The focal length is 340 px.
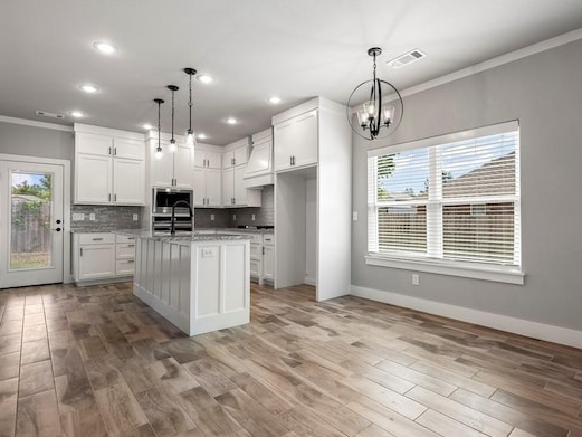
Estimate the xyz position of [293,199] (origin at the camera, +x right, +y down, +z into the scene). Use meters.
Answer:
(0.04, -0.30, 5.42)

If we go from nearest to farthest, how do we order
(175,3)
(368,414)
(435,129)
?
1. (368,414)
2. (175,3)
3. (435,129)

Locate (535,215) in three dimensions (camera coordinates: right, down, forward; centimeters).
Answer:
(224, -3, 302)

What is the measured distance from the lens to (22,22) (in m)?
2.76

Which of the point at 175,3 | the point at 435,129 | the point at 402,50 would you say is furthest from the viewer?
the point at 435,129

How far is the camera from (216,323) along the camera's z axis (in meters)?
3.26

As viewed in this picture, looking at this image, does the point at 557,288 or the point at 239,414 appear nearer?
the point at 239,414

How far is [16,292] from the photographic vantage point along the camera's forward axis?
5022 mm

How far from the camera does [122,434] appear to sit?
1681mm

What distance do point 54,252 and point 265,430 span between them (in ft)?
17.9

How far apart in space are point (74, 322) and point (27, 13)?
2.81 meters

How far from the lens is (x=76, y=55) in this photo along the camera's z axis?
3290 mm

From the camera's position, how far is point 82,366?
8.12 feet

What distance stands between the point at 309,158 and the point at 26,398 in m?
3.64

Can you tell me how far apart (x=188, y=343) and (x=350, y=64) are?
3.12 meters

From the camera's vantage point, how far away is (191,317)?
310 centimetres

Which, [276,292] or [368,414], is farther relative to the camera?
[276,292]

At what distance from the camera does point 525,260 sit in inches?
121

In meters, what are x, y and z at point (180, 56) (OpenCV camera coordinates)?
(-1.08, -1.58, 3.31)

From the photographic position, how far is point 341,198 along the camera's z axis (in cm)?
463

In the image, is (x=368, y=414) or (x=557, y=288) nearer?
(x=368, y=414)

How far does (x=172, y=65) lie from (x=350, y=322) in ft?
10.6

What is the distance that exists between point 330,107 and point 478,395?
3.63 meters
